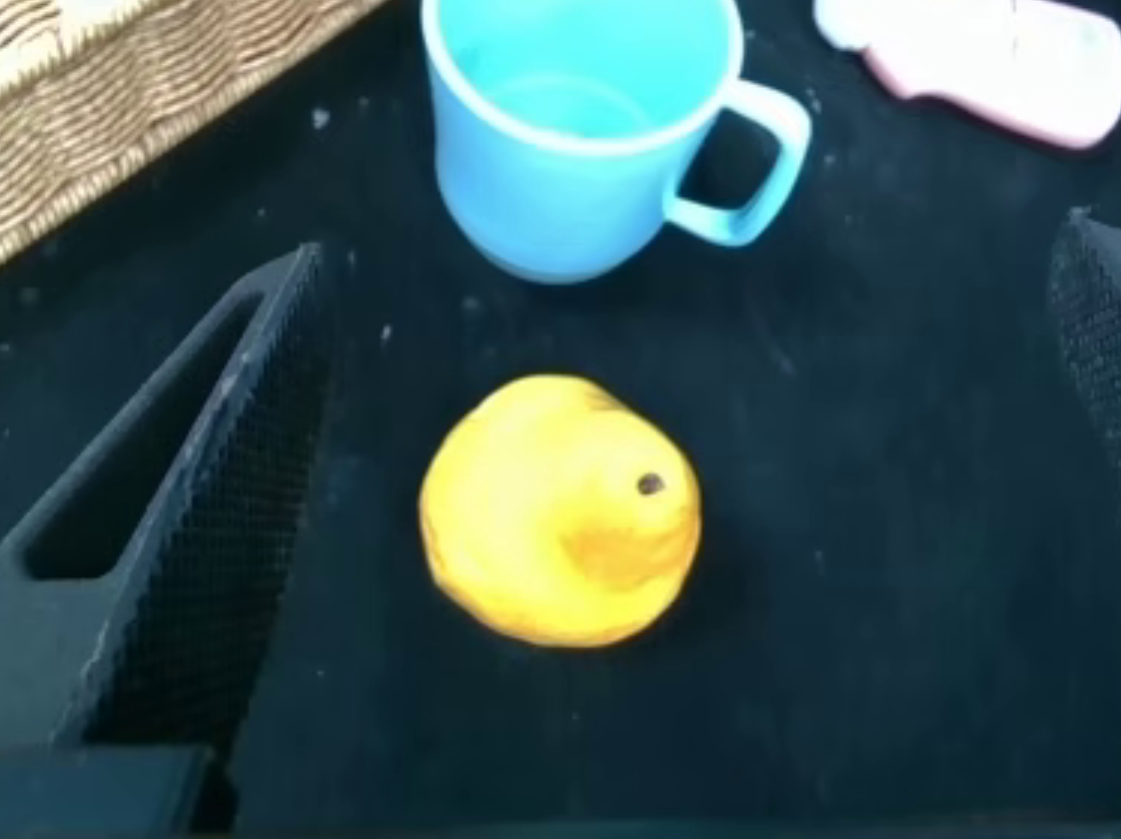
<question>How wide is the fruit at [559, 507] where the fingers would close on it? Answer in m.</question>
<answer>0.07 meters</answer>
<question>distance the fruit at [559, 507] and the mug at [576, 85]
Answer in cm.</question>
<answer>15 centimeters</answer>
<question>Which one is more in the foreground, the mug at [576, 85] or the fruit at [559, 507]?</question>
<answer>The fruit</answer>
